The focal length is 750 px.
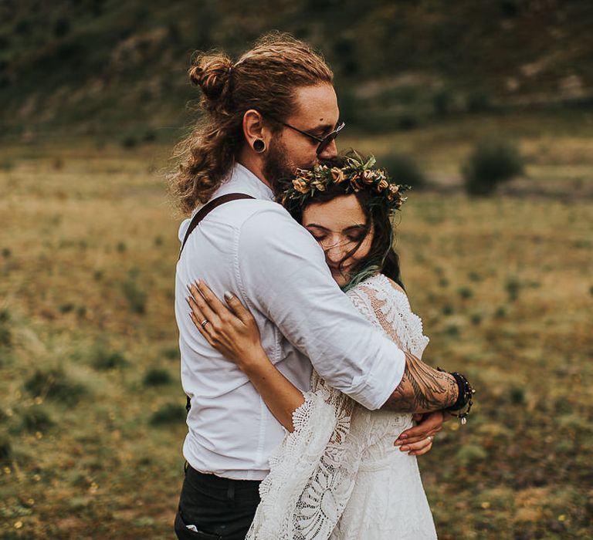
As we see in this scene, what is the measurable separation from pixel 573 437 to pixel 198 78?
654cm

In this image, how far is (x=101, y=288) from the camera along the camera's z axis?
43.9 feet

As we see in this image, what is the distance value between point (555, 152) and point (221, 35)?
43597 millimetres

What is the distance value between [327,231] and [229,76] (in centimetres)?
63

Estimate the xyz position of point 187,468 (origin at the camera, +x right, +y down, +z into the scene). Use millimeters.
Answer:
(-412, 749, 2828)

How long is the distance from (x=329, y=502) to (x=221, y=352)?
2.14ft

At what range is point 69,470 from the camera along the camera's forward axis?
669 cm

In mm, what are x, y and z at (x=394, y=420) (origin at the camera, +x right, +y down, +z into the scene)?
(352, 537, 2684)

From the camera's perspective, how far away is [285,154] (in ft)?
8.55

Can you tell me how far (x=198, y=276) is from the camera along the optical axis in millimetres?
2477

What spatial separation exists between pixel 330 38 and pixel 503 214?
162 feet

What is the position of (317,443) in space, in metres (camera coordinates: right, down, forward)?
(0.07, 0.57, 2.45)

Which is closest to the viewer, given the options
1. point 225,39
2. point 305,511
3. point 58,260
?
point 305,511

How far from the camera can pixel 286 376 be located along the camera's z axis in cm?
251

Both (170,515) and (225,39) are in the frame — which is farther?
(225,39)

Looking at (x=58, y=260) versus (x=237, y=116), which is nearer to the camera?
(x=237, y=116)

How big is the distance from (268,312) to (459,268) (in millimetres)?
14978

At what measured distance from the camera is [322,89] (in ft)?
8.33

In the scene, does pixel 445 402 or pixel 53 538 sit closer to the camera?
pixel 445 402

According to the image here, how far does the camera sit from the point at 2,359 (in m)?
8.88

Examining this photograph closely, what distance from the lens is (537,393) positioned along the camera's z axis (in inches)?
360

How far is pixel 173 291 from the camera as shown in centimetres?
1359

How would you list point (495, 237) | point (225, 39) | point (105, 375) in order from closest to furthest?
point (105, 375), point (495, 237), point (225, 39)
